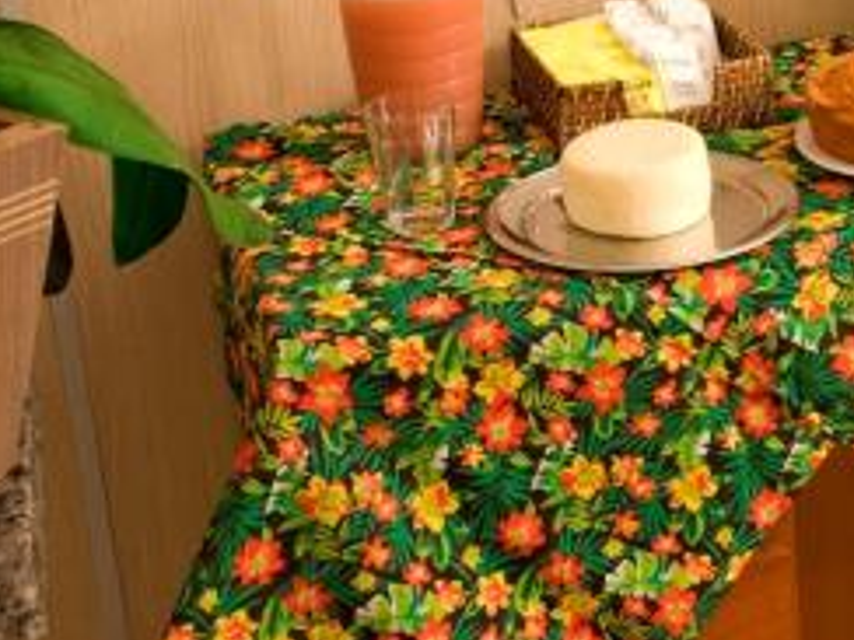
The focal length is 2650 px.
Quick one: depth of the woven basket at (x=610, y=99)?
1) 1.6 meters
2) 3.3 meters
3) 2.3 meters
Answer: 3
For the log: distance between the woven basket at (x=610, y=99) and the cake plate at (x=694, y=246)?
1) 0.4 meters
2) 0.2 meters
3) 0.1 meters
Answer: 2
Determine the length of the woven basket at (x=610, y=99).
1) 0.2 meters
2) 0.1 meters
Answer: 1
